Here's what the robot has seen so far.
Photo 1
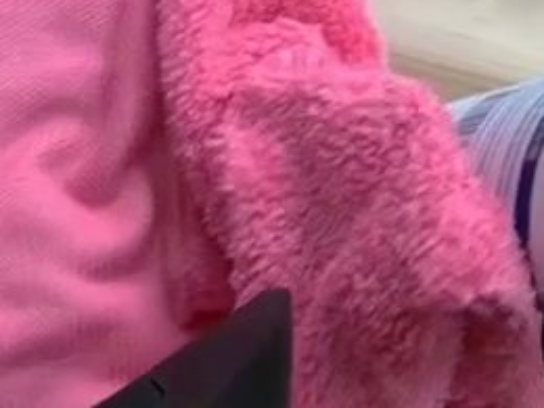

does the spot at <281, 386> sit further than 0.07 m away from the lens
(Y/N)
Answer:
Y
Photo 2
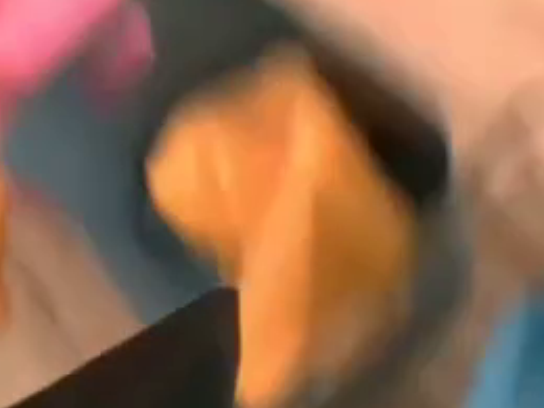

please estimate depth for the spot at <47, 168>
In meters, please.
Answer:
roughly 0.438 m
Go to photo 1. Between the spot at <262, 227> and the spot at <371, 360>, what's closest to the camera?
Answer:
the spot at <371, 360>
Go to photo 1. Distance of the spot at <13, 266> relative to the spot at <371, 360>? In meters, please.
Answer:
roughly 0.092 m
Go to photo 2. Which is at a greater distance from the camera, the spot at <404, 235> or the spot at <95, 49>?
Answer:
the spot at <95, 49>
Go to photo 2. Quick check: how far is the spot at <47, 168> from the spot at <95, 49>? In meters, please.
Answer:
roughly 0.082 m
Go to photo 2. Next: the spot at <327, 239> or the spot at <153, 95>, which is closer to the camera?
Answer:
the spot at <327, 239>
